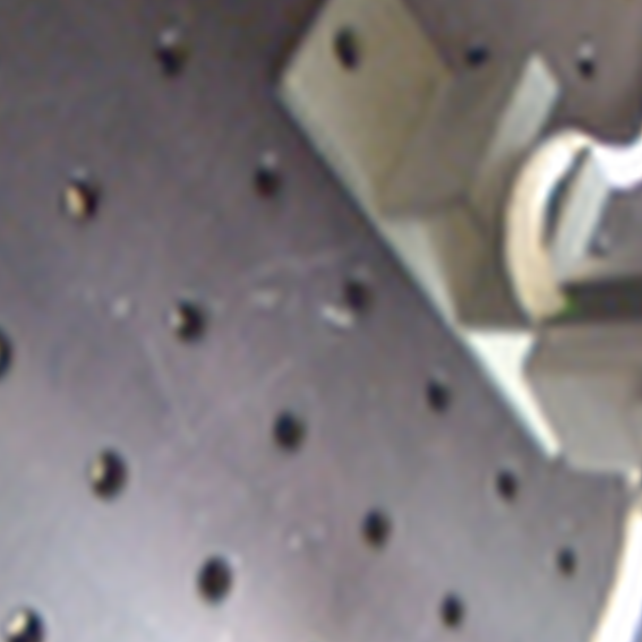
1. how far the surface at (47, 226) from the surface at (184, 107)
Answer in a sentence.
The distance separating the surface at (47, 226) and the surface at (184, 107) is roughly 2.9cm.
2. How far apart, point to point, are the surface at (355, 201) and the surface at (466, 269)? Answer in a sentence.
The actual distance between the surface at (355, 201) and the surface at (466, 269) is close to 2.6cm.
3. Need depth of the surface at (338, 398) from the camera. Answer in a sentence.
The camera's distance to the surface at (338, 398) comes out to 16.9cm.
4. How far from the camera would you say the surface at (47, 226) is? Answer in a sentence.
Measured from the camera, the surface at (47, 226) is 14.2cm away.
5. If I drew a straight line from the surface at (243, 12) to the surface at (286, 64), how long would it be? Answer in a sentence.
The distance from the surface at (243, 12) to the surface at (286, 64) is 1.1cm.
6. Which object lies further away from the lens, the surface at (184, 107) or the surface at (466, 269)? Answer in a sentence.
Between the surface at (184, 107) and the surface at (466, 269), the one lying at greater depth is the surface at (466, 269).
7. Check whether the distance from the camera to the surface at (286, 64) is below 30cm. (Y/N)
Y
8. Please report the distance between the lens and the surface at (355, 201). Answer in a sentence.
The image puts the surface at (355, 201) at a depth of 17.2cm.
